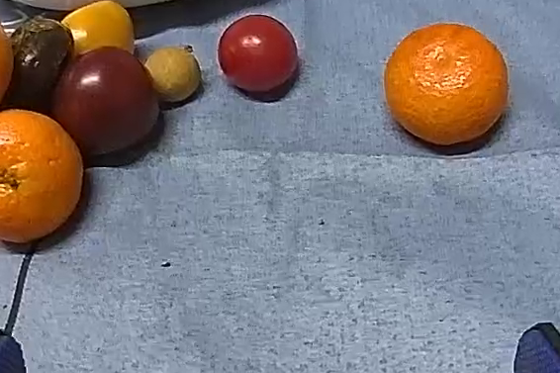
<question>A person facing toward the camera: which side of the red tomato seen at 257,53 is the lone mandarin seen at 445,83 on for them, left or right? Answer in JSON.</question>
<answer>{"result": "left"}</answer>
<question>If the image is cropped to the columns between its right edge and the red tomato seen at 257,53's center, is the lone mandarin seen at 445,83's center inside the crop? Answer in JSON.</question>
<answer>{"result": "yes"}</answer>
